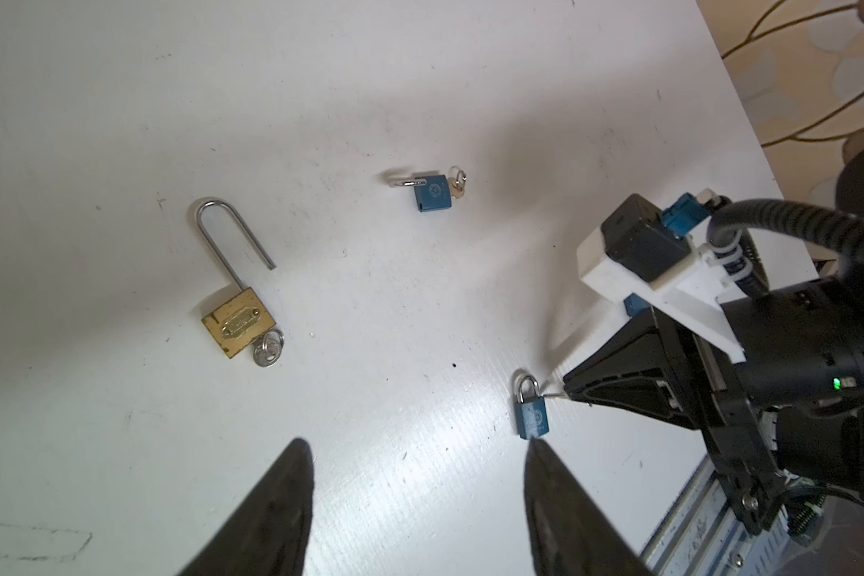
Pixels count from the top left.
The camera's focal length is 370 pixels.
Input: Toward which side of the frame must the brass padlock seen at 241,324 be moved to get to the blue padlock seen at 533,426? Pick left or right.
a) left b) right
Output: b
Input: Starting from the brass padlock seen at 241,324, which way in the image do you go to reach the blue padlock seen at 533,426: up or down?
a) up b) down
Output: b
